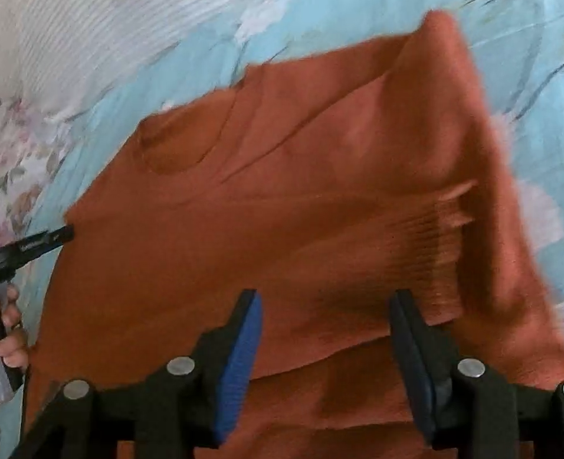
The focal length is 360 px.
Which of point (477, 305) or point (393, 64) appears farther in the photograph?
point (393, 64)

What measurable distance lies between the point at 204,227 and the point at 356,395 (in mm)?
157

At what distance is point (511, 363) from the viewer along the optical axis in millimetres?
96

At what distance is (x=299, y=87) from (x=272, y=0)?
0.17m

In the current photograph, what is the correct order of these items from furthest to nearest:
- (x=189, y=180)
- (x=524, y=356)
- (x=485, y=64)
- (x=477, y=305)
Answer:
(x=189, y=180) > (x=485, y=64) > (x=477, y=305) > (x=524, y=356)

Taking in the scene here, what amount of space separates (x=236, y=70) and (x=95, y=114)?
1.071 feet

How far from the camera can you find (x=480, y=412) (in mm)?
59

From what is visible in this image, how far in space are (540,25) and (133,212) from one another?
349 millimetres

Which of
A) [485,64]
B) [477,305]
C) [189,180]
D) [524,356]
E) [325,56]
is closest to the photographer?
[524,356]

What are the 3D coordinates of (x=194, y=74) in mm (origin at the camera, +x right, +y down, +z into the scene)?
(-101, -170, 372)

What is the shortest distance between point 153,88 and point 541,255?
0.45m

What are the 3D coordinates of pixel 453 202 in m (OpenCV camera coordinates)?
(0.072, -0.011, 0.141)

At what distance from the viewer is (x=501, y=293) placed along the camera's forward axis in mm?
115

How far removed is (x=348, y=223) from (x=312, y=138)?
75 millimetres

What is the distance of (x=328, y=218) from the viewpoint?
0.618ft

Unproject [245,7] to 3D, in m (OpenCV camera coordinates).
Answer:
(-0.049, -0.252, 0.361)

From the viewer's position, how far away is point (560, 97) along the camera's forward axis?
0.14 meters

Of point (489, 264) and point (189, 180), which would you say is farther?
point (189, 180)

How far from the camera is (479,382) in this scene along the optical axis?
0.221ft

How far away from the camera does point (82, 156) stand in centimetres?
48.9

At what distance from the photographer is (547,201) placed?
5.04 inches

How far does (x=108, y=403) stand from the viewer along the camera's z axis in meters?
0.07

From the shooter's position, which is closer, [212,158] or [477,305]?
[477,305]
